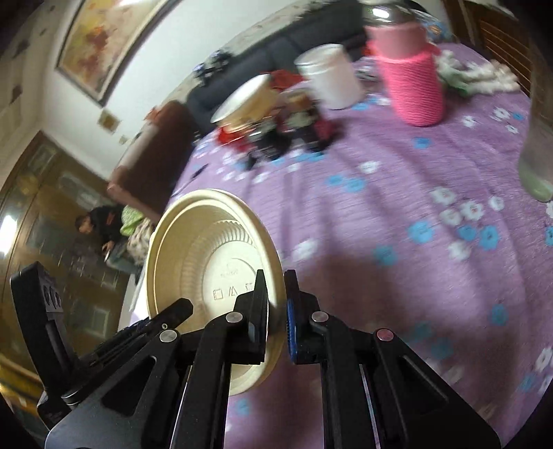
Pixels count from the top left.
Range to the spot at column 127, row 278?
251.2 centimeters
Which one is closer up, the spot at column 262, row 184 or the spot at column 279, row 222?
the spot at column 279, row 222
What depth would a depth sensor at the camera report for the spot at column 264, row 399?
17.1 centimeters
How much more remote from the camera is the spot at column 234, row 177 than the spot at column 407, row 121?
19.2 centimeters
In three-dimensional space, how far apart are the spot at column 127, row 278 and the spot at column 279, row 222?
320.2 centimeters
